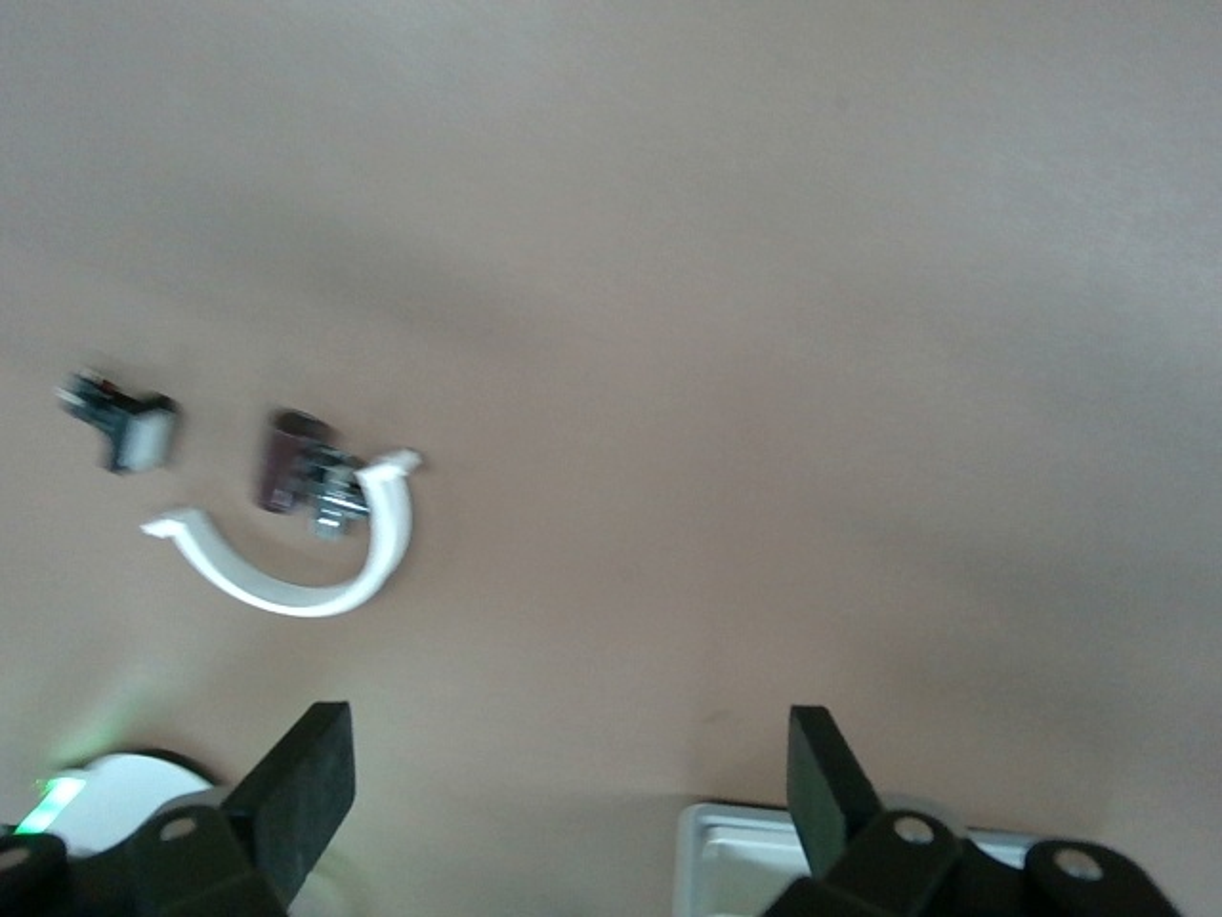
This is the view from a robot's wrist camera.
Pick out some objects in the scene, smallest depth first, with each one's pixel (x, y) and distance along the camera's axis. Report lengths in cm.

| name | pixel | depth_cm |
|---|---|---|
| white curved plastic part | [382, 482] | 45.1 |
| small black connector | [140, 432] | 46.2 |

